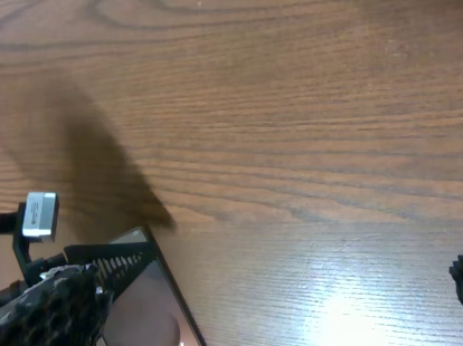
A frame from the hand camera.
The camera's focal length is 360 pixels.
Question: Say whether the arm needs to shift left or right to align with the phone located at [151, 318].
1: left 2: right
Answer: 1

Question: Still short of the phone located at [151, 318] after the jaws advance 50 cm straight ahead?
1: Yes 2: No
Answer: 2

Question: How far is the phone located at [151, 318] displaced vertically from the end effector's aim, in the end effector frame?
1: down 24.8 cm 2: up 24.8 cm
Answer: 1

